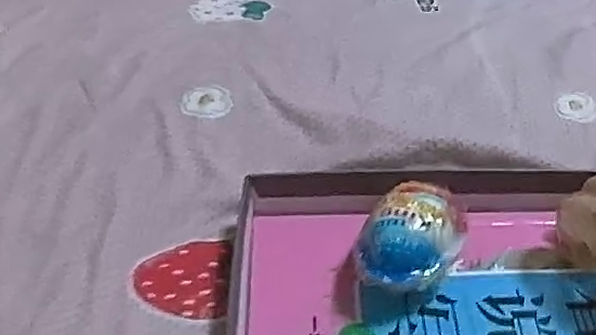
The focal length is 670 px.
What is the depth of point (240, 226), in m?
0.353
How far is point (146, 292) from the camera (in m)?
0.349
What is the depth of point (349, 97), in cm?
46.7
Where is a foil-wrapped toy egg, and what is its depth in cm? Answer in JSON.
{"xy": [414, 230], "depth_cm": 33.4}
